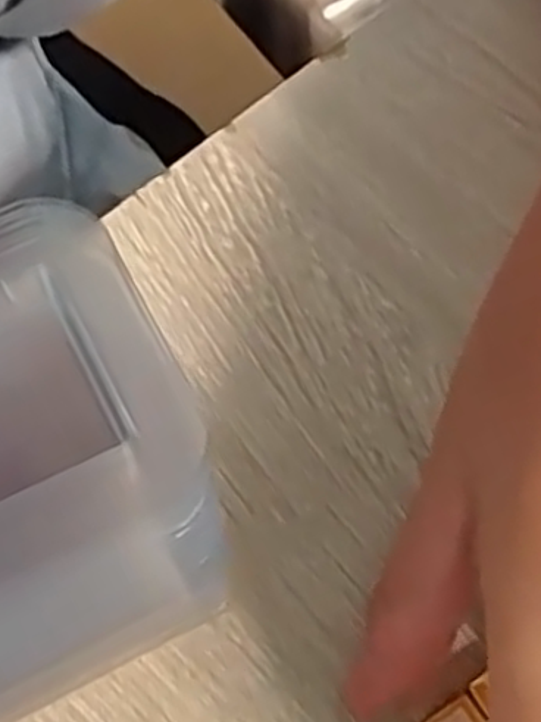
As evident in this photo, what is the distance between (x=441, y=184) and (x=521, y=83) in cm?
4.0

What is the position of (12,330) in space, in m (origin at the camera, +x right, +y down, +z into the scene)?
(-0.085, -0.009, 0.330)

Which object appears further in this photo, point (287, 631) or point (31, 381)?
point (31, 381)

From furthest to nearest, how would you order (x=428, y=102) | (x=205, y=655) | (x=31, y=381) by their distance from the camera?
(x=31, y=381) > (x=428, y=102) > (x=205, y=655)

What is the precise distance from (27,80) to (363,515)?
26.7cm

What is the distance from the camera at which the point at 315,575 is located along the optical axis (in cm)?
21.7

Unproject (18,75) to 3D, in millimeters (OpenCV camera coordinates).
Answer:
(-99, -112, 407)

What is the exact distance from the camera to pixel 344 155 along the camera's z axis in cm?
26.7

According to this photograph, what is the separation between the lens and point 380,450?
22.9 centimetres

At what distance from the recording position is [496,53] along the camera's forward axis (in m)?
0.276

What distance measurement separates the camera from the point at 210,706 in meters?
0.205

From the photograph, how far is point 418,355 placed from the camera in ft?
0.789

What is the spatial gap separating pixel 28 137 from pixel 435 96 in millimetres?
188

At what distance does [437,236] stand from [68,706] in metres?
0.147

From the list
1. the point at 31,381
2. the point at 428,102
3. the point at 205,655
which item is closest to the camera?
the point at 205,655

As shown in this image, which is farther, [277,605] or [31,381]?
[31,381]

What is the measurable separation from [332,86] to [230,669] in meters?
0.159

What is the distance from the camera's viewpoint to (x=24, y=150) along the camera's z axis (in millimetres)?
393

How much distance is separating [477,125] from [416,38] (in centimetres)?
3.2

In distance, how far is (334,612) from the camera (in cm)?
21.3

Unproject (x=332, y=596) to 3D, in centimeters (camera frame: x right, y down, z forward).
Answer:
(1.4, 5.4, 21.5)

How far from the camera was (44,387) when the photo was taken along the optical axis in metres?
0.330

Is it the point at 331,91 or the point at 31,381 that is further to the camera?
the point at 31,381
